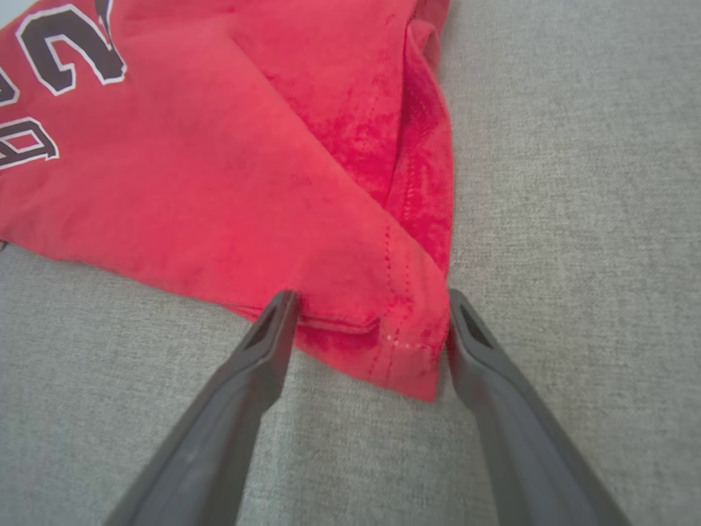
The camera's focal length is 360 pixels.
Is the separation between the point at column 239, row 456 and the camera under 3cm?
No
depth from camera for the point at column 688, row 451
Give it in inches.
It's roughly 2.6in from the lens.
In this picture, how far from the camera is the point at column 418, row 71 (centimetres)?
Looks like 11.6cm.
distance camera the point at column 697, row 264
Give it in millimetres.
It's roughly 83mm from the lens.
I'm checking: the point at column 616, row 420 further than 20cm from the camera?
No
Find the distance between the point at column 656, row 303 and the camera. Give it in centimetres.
Approximately 8.3cm.
